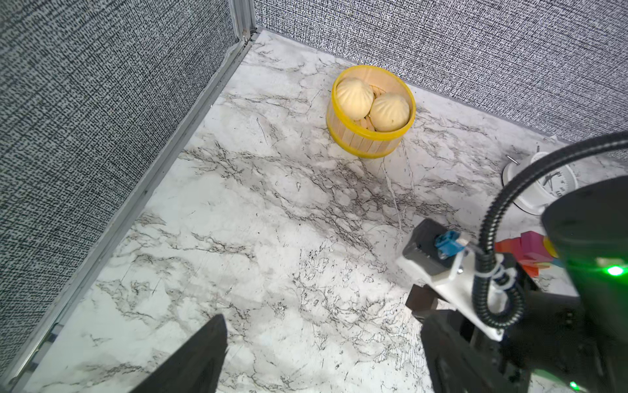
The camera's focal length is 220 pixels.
- How far to the left or right of where the gripper is pointing is the yellow steamer basket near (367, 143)?
- Right by 86 mm
- if the hand moves 670 mm straight ahead, does it still fall short of the yellow steamer basket
(Y/N)
- N
